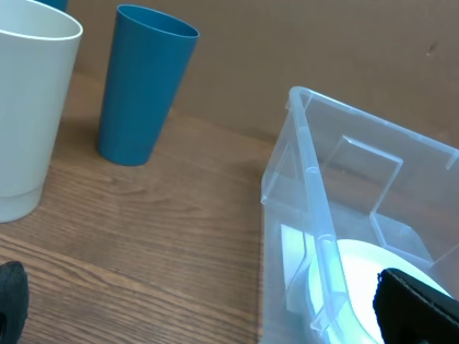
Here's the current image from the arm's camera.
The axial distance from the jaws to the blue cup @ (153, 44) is 28.1 cm.
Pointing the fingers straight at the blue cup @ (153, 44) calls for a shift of 4.9 cm left and 1.8 cm up.
